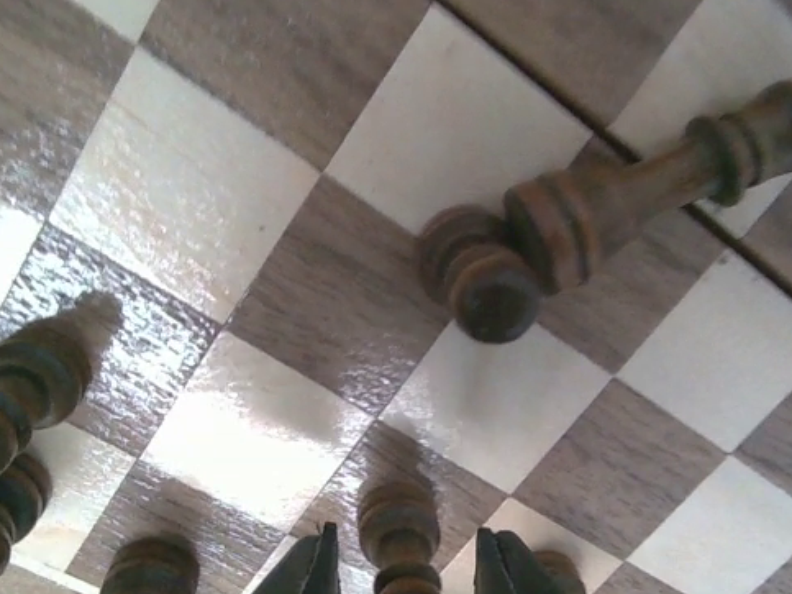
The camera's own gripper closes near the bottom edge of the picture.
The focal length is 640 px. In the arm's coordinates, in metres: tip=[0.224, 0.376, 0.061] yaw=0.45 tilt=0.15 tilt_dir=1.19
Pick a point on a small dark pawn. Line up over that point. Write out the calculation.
Small dark pawn: at (399, 524)
Where the gripper would land: (396, 495)
Error right in the image ≈ 0.000 m
Error up in the image ≈ -0.004 m
Image right, in the arm's axes = (cos(yaw), sin(yaw)) = (cos(0.45), sin(0.45)) = (0.900, 0.435)
Image up, in the arm's axes = (-sin(yaw), cos(yaw)) = (-0.435, 0.900)
Move = error right · image right + error up · image up = 0.000 · (0.900, 0.435) + (-0.004) · (-0.435, 0.900) = (0.002, -0.004) m
Goal = tip + move = (0.224, 0.376) + (0.002, -0.004) = (0.226, 0.372) m
Length of the move = √(0.002² + (-0.004)²) = 0.004 m
Lined up before moving (within 0.02 m)? 0.004 < 0.02, so yes
